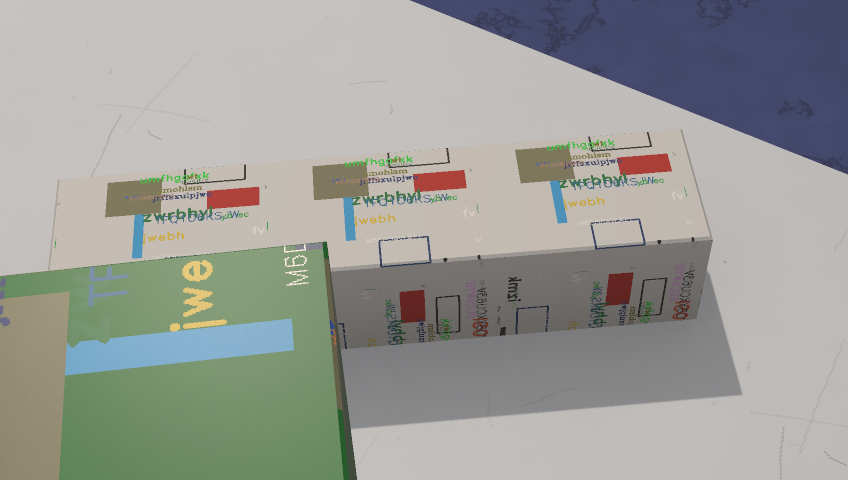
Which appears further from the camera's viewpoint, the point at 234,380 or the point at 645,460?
the point at 645,460

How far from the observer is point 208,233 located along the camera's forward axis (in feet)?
1.358

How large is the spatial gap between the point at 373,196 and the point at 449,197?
0.075 feet

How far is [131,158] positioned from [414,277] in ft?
0.439

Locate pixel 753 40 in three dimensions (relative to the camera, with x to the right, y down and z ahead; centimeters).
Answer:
(44.3, -26.8, 187.8)

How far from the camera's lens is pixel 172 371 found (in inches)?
9.20

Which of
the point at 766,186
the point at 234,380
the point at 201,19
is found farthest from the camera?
the point at 201,19

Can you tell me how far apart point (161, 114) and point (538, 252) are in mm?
168

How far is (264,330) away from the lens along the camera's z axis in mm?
239

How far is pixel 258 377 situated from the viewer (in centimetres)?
23.2

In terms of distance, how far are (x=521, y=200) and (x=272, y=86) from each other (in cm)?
13.3

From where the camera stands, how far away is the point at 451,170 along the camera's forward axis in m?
0.427

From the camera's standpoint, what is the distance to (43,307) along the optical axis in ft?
0.797

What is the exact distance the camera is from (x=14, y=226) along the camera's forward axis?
0.472m

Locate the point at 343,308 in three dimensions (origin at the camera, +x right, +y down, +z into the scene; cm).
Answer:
(-2.4, 2.1, 41.9)

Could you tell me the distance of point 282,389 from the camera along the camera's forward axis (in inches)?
9.09

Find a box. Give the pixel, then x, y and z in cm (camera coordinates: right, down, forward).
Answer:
[433, 232], at (0.3, -0.2, 41.2)

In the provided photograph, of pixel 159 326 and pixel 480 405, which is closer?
pixel 159 326
